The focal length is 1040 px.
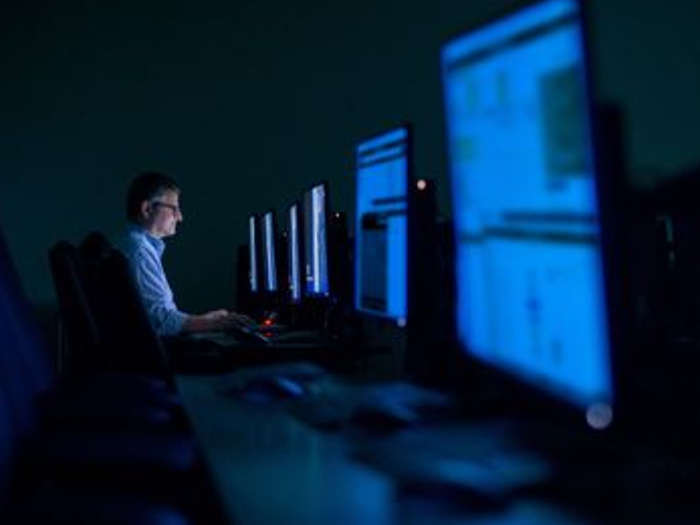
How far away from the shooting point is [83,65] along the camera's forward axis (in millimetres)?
5532

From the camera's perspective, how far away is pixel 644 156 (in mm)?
6024

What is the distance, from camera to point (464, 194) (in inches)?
59.6

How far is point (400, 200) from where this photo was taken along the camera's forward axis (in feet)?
6.76

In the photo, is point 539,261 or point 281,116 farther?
point 281,116

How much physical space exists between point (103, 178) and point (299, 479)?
14.9 ft

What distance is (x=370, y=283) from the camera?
238 cm

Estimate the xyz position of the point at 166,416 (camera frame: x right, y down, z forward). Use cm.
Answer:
(-34, 29, 195)

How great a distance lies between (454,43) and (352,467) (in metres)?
0.63

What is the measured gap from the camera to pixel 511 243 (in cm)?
132

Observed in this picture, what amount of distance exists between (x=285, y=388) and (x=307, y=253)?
1.48 m

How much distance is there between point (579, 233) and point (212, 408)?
974 mm

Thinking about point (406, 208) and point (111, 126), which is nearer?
point (406, 208)

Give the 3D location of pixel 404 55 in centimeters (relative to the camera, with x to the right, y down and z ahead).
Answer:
(31, -115, 582)

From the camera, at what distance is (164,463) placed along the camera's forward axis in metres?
1.49

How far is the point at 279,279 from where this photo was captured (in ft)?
13.4

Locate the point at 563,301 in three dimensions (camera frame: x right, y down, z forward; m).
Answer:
(0.24, 0.04, 1.15)

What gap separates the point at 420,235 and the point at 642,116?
4.44m

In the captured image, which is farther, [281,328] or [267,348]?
[281,328]

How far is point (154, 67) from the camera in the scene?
5599 mm

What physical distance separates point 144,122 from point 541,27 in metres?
4.63

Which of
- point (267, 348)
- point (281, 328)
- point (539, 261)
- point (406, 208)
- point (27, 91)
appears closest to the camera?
point (539, 261)

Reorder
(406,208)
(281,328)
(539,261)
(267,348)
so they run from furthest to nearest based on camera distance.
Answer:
(281,328) > (267,348) > (406,208) > (539,261)
